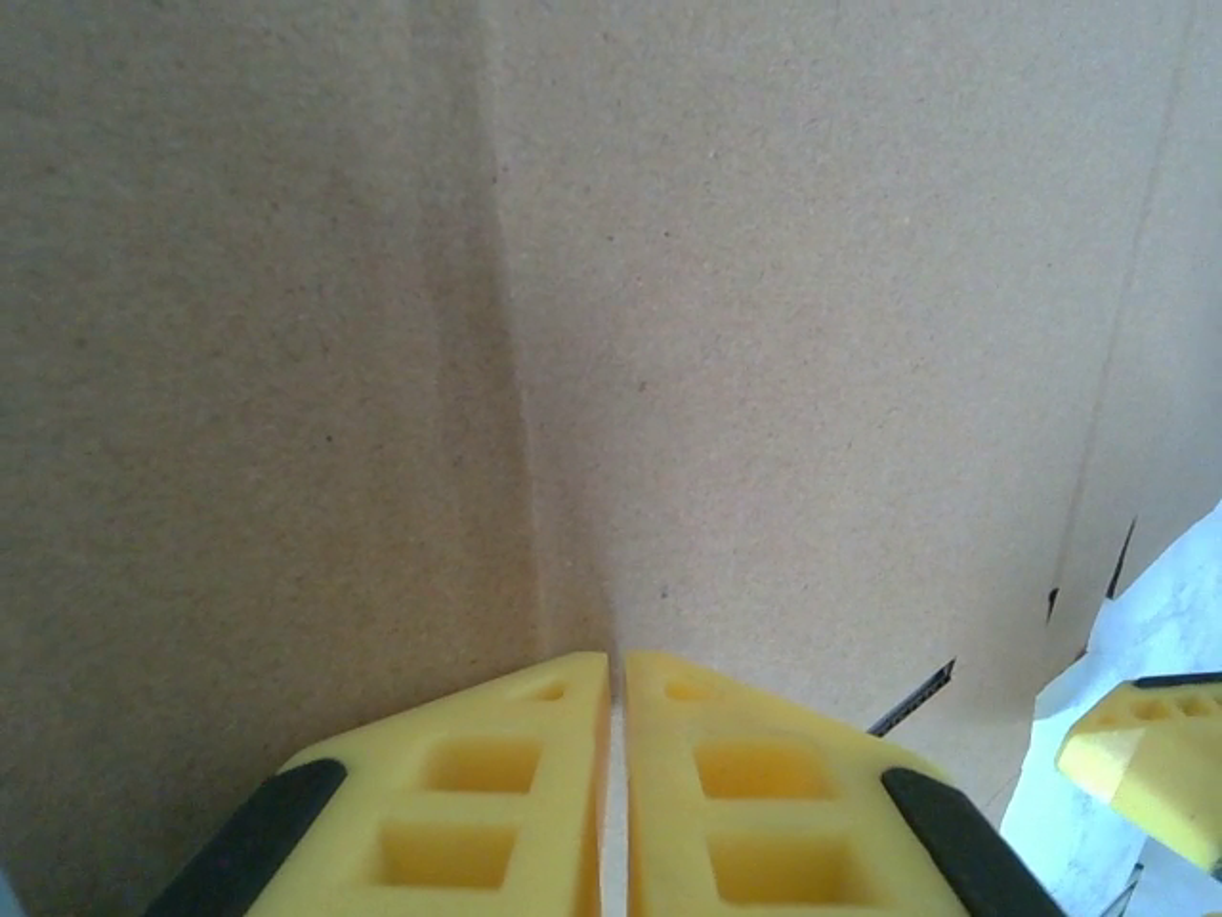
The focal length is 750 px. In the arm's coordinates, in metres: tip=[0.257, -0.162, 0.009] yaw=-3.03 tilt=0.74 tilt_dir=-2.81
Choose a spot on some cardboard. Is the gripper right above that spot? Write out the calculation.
Cardboard: pixel (762, 344)
Where the gripper would land: (609, 683)
Gap right in the picture ≈ 0.025 m
Gap up in the picture ≈ 0.041 m
Picture right, in the arm's axes = (cos(yaw), sin(yaw)) = (cos(-3.03), sin(-3.03)) = (-0.994, -0.111)
Picture up, in the arm's axes = (-sin(yaw), cos(yaw)) = (0.111, -0.994)
Move = gap right × picture right + gap up × picture up = 0.025 × (-0.994, -0.111) + 0.041 × (0.111, -0.994) = (-0.020, -0.044) m
Target = tip + move = (0.257, -0.162) + (-0.020, -0.044) = (0.237, -0.206) m
Distance to move = √((-0.020)² + (-0.044)²) = 0.048 m
Lined up (within 0.02 m)? 0.048 ≥ 0.02, so no
